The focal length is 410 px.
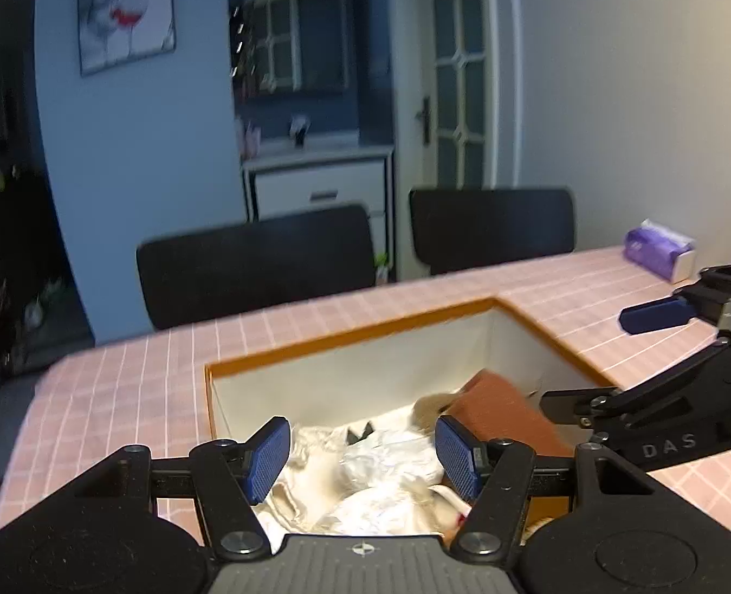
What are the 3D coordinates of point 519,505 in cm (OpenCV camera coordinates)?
(3.1, 4.1, 6.8)

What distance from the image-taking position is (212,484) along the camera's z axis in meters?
0.08

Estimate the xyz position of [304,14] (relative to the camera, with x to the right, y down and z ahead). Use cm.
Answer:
(-36.8, -174.7, 203.5)

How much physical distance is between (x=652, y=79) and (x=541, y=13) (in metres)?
0.44

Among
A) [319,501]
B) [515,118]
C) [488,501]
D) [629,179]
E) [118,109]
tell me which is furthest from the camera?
[118,109]

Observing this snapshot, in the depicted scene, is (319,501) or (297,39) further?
(297,39)

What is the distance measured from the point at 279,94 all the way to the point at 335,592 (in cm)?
248.1

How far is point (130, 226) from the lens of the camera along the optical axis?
159.8 cm

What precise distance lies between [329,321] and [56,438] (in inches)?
16.41

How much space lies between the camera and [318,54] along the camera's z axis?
7.087ft

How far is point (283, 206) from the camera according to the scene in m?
1.94

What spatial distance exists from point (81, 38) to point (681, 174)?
2.13 meters

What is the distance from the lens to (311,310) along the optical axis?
0.62 metres

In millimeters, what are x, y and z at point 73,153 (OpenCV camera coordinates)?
(-1270, -661, 1356)

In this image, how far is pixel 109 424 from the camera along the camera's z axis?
392 millimetres

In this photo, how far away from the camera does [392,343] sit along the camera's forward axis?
1.227 feet

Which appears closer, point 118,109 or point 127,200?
point 118,109

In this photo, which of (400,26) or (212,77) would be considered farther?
(400,26)

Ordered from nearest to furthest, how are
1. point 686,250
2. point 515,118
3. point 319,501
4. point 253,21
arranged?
1. point 319,501
2. point 686,250
3. point 515,118
4. point 253,21

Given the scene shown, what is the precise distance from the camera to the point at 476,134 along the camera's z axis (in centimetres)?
152.7

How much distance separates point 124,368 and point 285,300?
292mm

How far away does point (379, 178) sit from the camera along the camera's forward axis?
205.4 cm

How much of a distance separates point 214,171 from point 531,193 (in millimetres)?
1361
